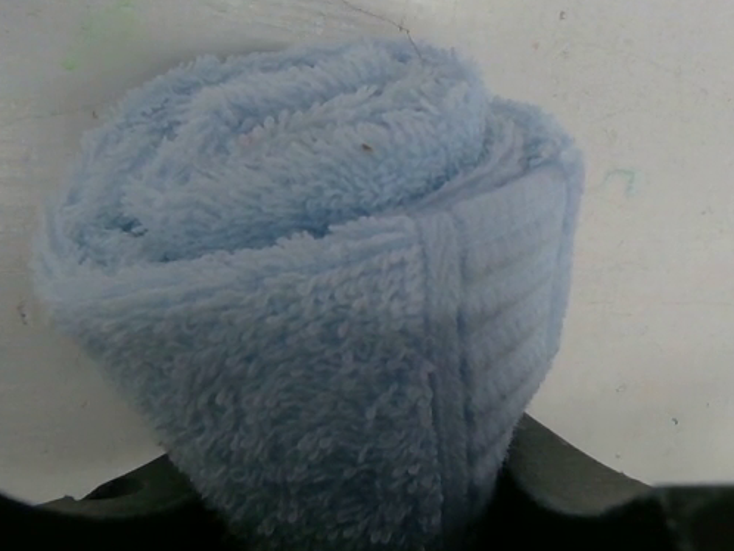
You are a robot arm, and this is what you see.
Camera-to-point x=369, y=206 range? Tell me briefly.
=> About 8 centimeters.
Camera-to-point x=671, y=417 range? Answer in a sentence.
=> Point x=671, y=417 sits about 23 centimeters away.
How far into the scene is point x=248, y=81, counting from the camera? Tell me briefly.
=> Roughly 11 centimeters.
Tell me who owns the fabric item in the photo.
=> Can't tell from the photo.
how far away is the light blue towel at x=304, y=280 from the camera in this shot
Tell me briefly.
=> Approximately 7 centimeters.
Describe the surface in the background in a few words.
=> A scuffed, off-white surface.
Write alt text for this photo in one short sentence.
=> A rolled light blue terry towel seen up close against a marked white surface, with dark shapes at the bottom edge.
